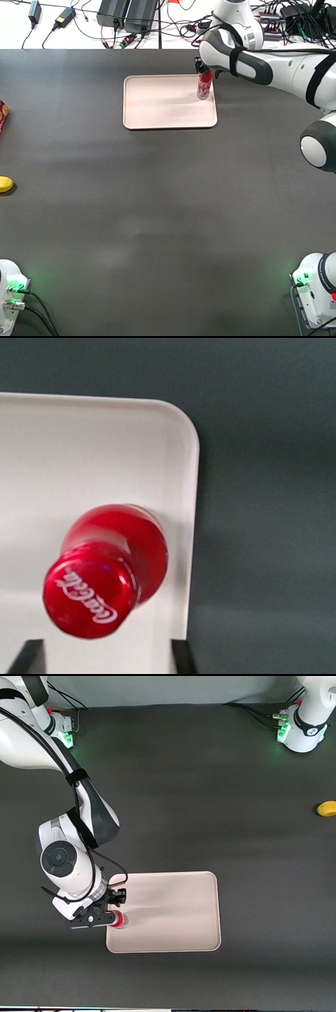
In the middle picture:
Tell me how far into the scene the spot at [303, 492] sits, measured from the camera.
31.0 cm

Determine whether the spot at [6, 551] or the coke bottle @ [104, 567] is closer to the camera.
The coke bottle @ [104, 567]

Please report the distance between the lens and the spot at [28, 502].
29.5 cm

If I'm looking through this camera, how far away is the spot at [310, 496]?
31.0 cm

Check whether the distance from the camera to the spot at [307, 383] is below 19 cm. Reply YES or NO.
NO

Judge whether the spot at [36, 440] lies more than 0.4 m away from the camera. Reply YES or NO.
NO

